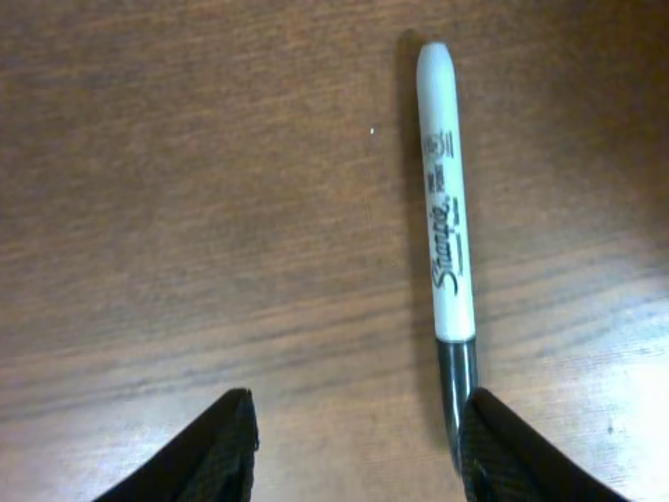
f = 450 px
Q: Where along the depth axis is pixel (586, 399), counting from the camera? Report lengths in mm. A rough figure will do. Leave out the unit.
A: 148
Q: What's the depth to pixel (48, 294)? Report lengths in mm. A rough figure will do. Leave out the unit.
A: 156
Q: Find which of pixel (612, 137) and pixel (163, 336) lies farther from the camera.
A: pixel (163, 336)
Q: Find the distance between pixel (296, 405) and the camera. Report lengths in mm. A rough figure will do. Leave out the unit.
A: 156
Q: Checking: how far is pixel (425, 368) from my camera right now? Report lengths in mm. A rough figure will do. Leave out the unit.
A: 150
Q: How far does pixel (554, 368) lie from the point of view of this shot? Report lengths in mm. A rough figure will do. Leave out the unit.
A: 146
